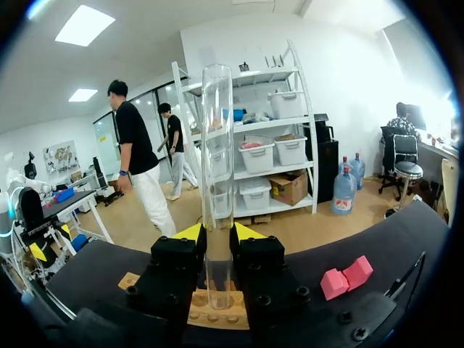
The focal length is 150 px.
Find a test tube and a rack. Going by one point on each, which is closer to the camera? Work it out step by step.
Test tube: pixel (216, 96), depth ≈ 9.0 cm
Rack: pixel (270, 75), depth ≈ 122.6 cm
Compare the depths: 9.0 < 122.6
Closer: test tube
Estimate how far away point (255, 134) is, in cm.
172.3
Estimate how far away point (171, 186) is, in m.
3.261
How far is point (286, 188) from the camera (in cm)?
138.5
